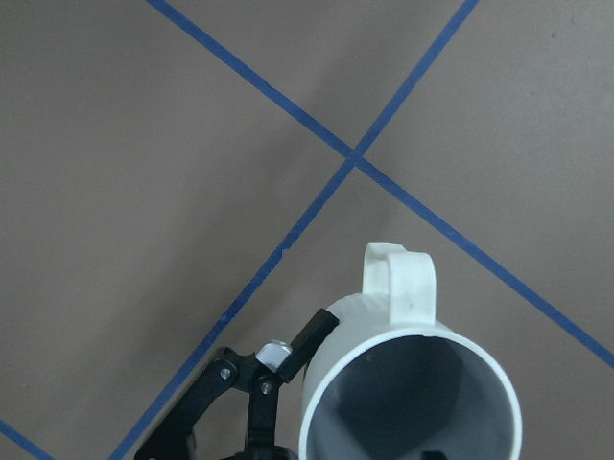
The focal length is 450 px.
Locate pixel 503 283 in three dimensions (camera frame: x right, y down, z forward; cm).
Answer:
(17.4, 4.5, 39.6)

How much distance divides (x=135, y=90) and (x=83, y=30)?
0.067 meters

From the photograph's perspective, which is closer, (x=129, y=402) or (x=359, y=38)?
(x=359, y=38)

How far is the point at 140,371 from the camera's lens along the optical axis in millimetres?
404

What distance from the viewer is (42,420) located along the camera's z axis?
40.8 centimetres

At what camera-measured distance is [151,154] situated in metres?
0.389

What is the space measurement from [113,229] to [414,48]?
305 millimetres

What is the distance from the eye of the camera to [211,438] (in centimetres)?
40.9

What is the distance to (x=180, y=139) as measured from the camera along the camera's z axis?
1.272 feet

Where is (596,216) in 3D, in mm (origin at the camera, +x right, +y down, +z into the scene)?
(254, -15, 391)

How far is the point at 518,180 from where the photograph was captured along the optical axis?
1.276 feet

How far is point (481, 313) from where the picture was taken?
398 millimetres

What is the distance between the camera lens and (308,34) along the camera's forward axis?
1.248 ft

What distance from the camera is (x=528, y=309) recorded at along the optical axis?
0.398 m

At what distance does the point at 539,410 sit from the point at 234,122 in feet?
1.238

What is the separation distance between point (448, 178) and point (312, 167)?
0.391ft

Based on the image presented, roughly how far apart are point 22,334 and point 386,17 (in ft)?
1.399

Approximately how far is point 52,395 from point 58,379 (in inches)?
0.66

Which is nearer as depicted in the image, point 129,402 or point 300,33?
point 300,33

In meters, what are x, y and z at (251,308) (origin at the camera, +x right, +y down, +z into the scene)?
(-0.050, 0.068, 0.399)
